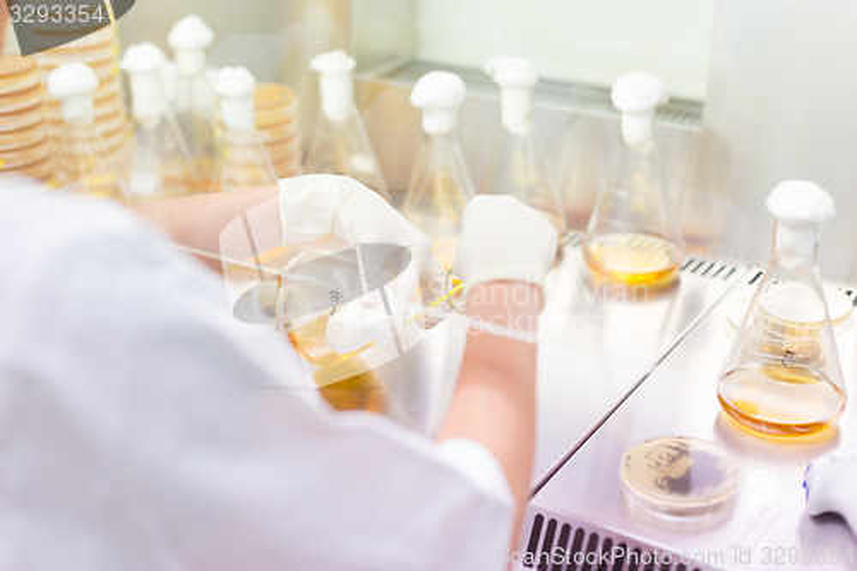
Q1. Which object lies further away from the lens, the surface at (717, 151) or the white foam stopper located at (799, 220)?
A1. The surface at (717, 151).

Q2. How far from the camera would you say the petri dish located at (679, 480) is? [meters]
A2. 1.122 m.

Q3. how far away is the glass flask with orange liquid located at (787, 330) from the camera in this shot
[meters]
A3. 1.223 m.

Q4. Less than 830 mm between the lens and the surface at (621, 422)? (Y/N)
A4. N.

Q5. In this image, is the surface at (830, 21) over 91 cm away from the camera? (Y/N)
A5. Y.

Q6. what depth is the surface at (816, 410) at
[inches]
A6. 46.5 in.

